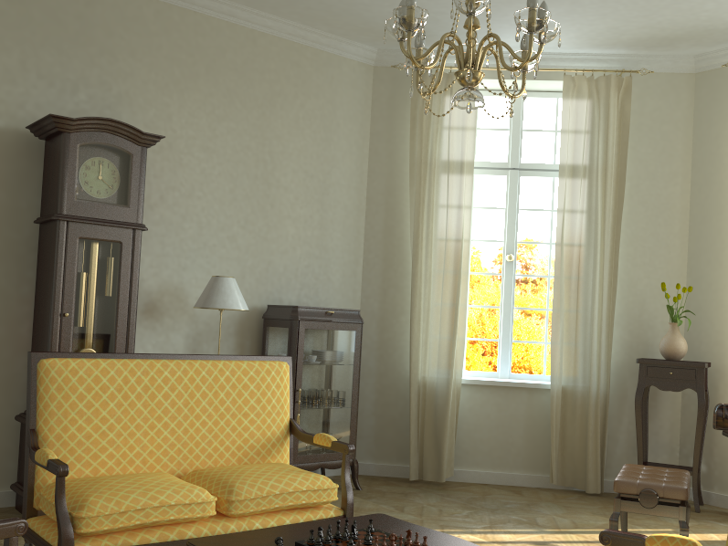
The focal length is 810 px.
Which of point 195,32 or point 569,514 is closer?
point 569,514

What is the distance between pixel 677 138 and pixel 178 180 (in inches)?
158

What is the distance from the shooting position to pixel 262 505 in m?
3.51

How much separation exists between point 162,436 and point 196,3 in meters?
3.52

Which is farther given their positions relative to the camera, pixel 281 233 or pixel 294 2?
pixel 281 233

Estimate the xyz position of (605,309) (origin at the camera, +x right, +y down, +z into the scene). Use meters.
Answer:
(1.95, 0.30, 6.46)

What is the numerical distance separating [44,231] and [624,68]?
467 cm

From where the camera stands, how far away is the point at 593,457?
6355 millimetres

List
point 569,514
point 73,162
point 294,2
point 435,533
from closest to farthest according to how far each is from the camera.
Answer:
point 435,533, point 73,162, point 569,514, point 294,2

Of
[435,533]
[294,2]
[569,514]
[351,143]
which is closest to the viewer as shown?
[435,533]

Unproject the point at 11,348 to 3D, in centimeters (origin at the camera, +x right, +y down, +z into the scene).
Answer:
(-224, 48, 524)

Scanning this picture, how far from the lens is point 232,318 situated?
6.18 metres

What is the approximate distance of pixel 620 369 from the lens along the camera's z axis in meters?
6.57

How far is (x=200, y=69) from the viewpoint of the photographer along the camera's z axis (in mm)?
6058

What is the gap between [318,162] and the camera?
263 inches

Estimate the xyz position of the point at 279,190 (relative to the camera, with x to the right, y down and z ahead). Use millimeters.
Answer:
(-666, -649, 6441)

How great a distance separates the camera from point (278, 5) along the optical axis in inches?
241

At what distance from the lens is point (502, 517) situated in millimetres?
5485

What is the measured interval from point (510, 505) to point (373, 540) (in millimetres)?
3267

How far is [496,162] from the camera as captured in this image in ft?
23.4

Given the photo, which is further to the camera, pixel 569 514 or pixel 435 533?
pixel 569 514

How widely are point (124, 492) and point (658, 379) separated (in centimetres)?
432

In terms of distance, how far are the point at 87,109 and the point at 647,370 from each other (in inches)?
177
